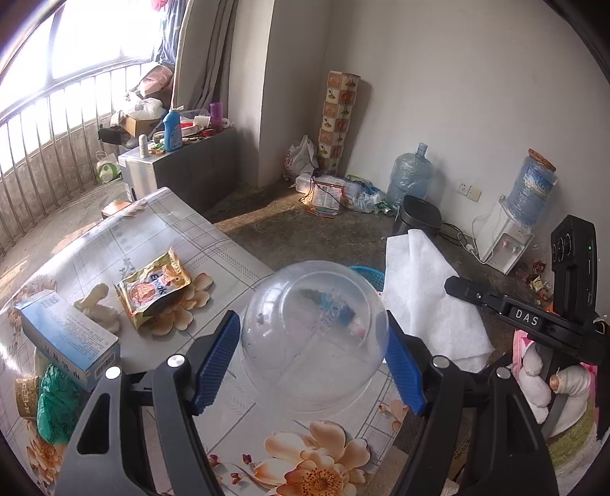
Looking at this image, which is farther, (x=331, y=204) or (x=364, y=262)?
(x=331, y=204)

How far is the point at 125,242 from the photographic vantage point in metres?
0.315

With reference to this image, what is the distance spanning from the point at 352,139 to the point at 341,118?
0.819 ft

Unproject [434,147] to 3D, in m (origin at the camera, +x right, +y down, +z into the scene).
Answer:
(0.836, -0.710, 1.233)

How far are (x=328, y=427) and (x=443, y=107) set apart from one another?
5.322 ft

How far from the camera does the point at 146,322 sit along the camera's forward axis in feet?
0.749

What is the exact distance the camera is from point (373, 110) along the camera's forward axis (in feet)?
4.276

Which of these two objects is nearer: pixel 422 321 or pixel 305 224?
pixel 422 321

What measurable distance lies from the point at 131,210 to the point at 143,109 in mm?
1130

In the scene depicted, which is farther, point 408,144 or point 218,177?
point 408,144

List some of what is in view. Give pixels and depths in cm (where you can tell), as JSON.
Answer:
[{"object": "blue-and-white box", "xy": [69, 340]}, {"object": "table", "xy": [228, 244], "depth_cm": 35.3}, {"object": "water dispenser", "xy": [508, 244]}, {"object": "clear plastic bowl", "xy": [313, 335]}, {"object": "snack wrapper", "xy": [152, 289], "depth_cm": 25.4}]

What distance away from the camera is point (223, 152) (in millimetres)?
1130

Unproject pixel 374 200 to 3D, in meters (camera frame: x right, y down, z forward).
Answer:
(0.409, -0.335, 1.326)

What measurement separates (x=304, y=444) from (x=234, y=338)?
0.509ft

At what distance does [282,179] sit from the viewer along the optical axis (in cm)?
154.4

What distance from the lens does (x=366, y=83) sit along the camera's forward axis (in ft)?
3.949

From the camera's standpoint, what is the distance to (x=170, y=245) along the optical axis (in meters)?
0.326

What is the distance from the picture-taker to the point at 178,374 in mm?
62
